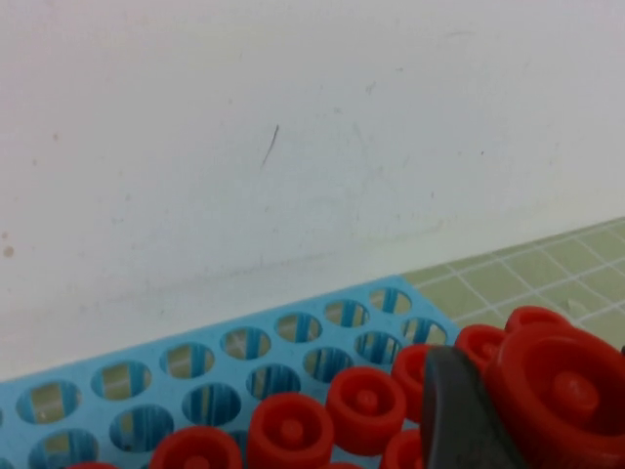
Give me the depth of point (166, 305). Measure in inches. 14.2 in.
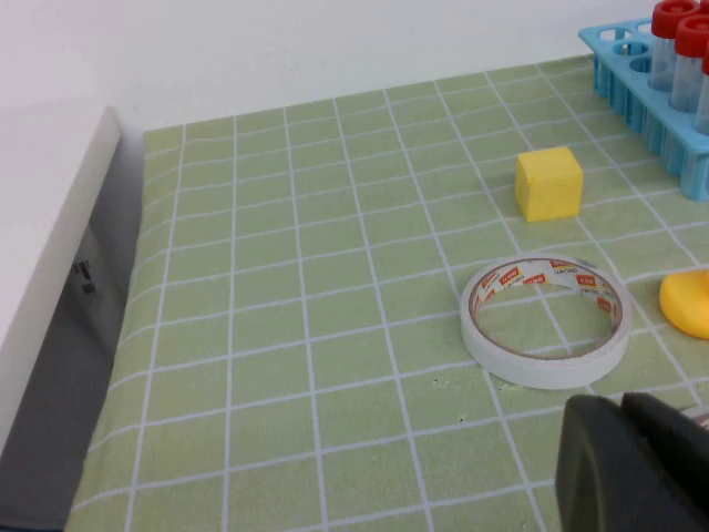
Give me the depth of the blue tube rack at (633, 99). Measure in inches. 22.1 in.
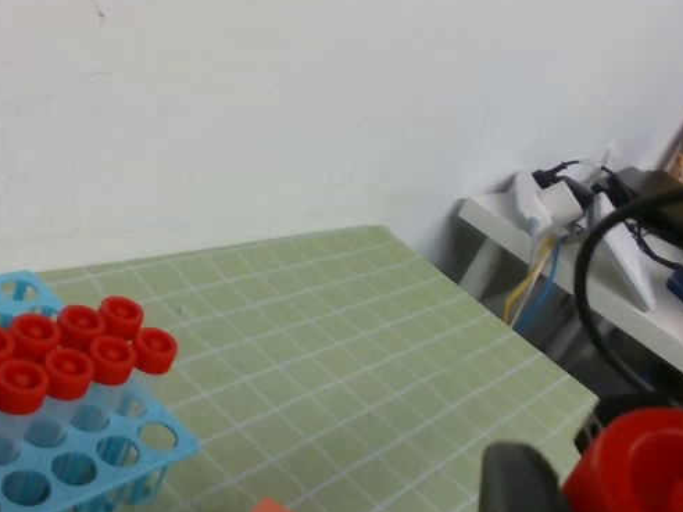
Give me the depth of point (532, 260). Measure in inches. 48.4 in.
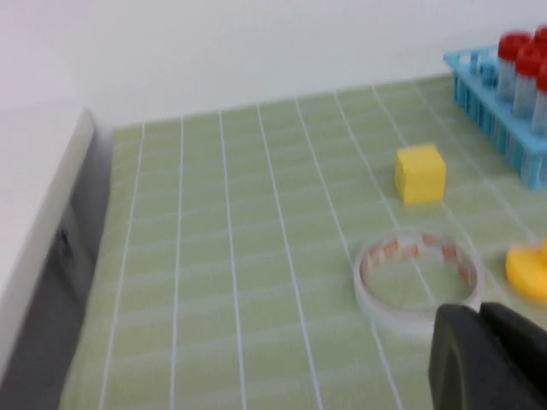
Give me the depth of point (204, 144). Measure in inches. 25.4 in.
